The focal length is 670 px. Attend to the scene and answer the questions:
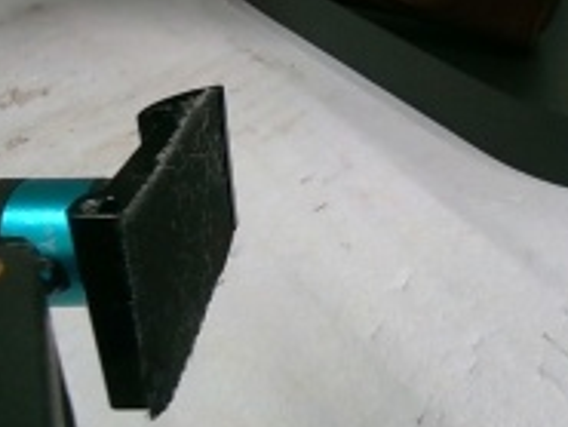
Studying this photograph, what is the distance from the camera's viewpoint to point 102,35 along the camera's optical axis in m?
0.32

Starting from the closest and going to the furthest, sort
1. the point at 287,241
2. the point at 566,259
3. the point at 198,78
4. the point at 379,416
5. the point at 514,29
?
the point at 379,416
the point at 566,259
the point at 287,241
the point at 514,29
the point at 198,78

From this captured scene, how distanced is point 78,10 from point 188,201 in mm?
275

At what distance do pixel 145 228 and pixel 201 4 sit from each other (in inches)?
10.55

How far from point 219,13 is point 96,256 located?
0.860 feet

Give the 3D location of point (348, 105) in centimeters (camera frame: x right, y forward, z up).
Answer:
(2.6, 25.9, 4.2)

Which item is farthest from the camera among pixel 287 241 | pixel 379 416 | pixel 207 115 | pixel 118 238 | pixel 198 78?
pixel 198 78

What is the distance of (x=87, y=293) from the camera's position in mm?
79

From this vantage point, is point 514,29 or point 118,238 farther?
point 514,29

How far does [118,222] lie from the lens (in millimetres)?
75

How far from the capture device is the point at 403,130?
0.24m

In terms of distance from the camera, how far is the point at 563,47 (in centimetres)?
26.3

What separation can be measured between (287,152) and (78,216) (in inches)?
6.77

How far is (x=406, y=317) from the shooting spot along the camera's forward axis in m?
0.19

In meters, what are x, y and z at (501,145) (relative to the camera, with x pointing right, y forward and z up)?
(0.075, 0.221, 0.023)

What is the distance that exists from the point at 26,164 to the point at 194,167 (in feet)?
0.60

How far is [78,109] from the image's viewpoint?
282 millimetres

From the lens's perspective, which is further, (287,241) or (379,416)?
(287,241)

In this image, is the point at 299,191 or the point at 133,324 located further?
the point at 299,191

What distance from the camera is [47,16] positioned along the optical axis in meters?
0.34

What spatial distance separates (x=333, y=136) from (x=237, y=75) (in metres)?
0.06

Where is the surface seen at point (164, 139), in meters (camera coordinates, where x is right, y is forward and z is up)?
(-0.016, 0.094, 0.010)

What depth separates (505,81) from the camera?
255mm
